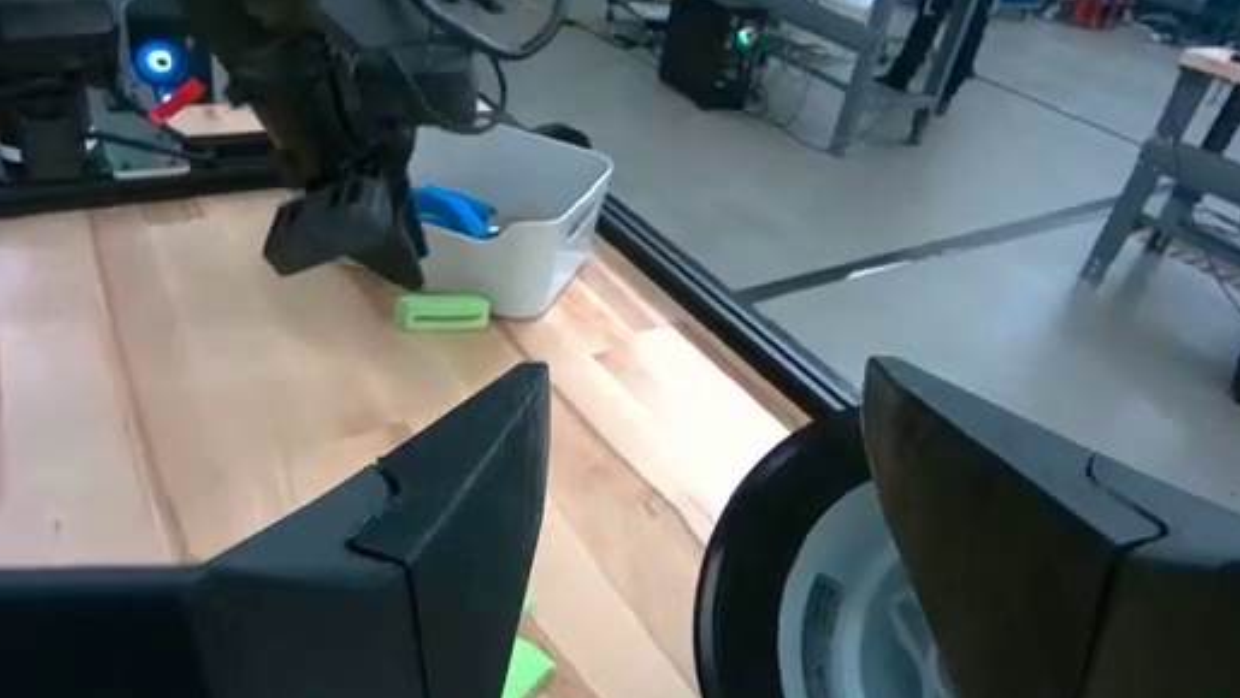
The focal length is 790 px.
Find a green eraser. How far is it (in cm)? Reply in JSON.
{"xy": [429, 311], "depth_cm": 50.5}
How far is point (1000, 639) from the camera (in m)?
0.076
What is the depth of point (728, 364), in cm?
54.0
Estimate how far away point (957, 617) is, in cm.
8.4
